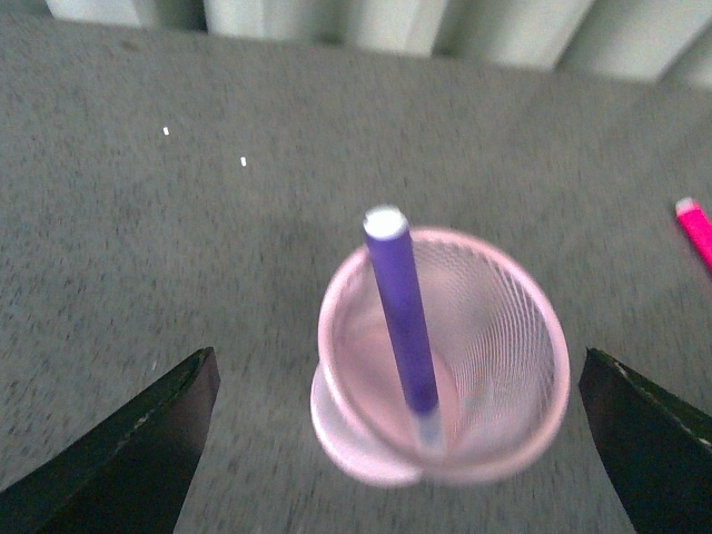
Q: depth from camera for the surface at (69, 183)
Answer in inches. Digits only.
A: 10.7
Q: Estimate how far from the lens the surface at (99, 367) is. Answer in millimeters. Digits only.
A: 219
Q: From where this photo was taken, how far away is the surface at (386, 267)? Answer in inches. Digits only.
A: 5.9
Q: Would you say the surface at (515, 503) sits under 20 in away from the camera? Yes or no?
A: Yes.
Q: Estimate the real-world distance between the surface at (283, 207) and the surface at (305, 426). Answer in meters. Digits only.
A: 0.138
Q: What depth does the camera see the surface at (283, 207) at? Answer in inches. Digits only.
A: 11.3
